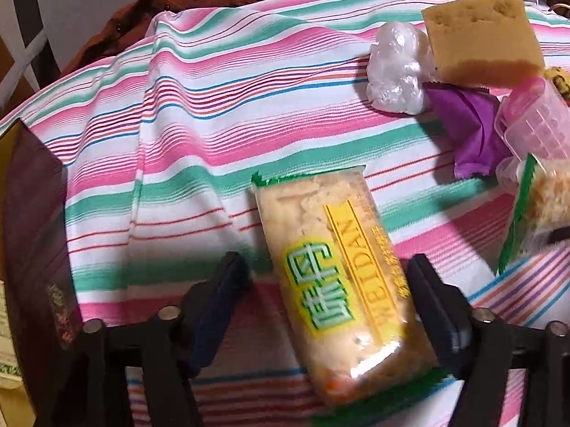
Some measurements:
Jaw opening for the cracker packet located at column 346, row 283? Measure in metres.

0.046 metres

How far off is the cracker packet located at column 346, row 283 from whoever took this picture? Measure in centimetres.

9.7 centimetres

